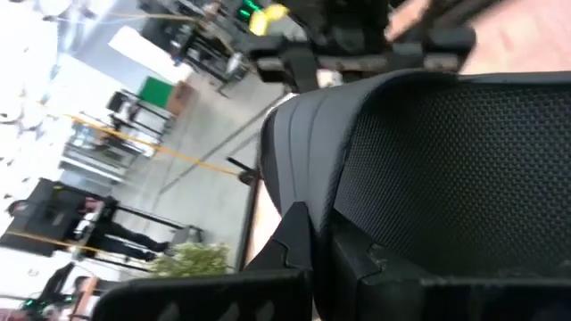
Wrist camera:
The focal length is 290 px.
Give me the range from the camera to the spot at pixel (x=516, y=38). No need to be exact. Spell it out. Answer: Forty-two centimetres
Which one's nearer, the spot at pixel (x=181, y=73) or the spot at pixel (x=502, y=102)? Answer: The spot at pixel (x=502, y=102)
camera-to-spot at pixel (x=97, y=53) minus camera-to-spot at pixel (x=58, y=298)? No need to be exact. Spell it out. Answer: One hundred seventy-nine centimetres
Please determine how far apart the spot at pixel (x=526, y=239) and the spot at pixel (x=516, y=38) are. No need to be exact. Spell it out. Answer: Forty-seven centimetres
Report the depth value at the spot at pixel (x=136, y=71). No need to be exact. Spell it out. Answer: Four hundred thirty-five centimetres
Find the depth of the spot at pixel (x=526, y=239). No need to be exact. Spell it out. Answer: Nine centimetres
